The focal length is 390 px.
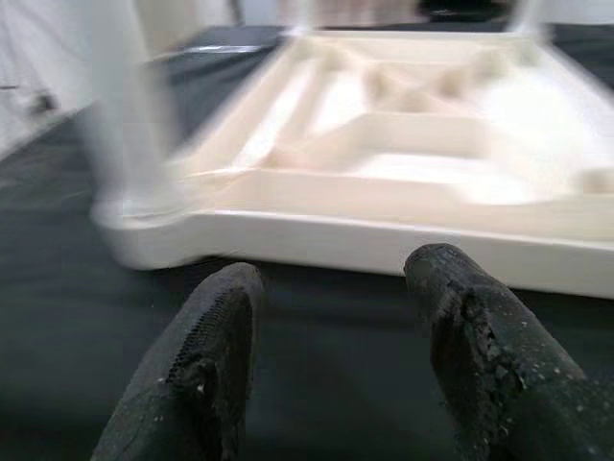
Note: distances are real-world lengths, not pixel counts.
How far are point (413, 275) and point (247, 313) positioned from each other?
0.042 meters

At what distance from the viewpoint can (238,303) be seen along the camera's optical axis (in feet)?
0.260

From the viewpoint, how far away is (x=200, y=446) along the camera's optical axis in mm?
60

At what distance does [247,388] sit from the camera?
8.1cm

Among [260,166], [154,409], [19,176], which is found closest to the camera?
[154,409]

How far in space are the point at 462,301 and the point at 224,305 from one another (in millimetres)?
45

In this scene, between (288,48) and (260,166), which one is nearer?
(260,166)

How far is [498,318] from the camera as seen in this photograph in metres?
0.065

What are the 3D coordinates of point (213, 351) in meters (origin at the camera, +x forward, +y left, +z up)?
(0.065, 0.016, -0.022)

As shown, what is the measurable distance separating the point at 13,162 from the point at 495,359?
0.455 metres

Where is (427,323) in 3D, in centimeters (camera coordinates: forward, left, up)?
(8.6, -2.6, -2.2)

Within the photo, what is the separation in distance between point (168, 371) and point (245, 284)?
0.095 feet

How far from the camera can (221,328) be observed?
7.0 cm

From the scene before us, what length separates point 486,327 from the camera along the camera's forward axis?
65 mm

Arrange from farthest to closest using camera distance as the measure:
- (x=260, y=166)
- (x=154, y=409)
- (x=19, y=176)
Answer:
(x=19, y=176), (x=260, y=166), (x=154, y=409)

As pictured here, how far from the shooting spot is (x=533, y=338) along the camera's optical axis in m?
0.061

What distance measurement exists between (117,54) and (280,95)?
0.205 meters

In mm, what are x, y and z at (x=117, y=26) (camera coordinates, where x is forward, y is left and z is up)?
(158, 79, 81)

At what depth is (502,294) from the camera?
7.0 centimetres

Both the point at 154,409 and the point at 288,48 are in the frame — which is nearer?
the point at 154,409

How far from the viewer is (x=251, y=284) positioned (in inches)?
3.54

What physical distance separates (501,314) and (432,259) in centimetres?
2.5
